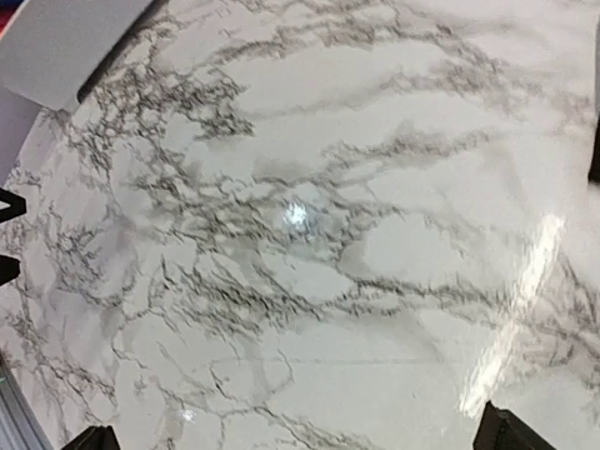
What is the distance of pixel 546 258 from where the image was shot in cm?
21.5

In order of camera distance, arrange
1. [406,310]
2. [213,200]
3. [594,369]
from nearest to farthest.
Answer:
1. [594,369]
2. [406,310]
3. [213,200]

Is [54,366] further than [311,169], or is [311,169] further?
[54,366]

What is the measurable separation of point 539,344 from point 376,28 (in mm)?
269

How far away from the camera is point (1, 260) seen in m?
0.26

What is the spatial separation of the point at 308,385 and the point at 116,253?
247 millimetres

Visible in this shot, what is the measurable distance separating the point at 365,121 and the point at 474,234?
0.384 feet

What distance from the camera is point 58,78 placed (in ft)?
1.69

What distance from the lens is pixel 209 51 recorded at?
17.24 inches

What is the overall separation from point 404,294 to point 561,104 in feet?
0.53

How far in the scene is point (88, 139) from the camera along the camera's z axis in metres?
0.52

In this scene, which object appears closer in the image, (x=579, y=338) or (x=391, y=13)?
(x=579, y=338)

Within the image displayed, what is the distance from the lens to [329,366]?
25.8cm

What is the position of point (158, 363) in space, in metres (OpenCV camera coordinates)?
(-0.117, 0.114, 0.329)

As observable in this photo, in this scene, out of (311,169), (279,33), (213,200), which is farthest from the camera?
(279,33)

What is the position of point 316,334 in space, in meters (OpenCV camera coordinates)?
(0.011, 0.070, 0.270)

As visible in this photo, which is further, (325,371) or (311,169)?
(311,169)

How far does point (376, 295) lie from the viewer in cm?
25.9

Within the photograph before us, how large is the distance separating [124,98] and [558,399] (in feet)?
1.77

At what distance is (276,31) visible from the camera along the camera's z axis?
0.39m

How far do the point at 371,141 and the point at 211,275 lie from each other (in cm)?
15.8

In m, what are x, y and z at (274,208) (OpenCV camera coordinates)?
(-0.019, -0.013, 0.321)

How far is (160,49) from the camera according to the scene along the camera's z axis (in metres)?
0.50
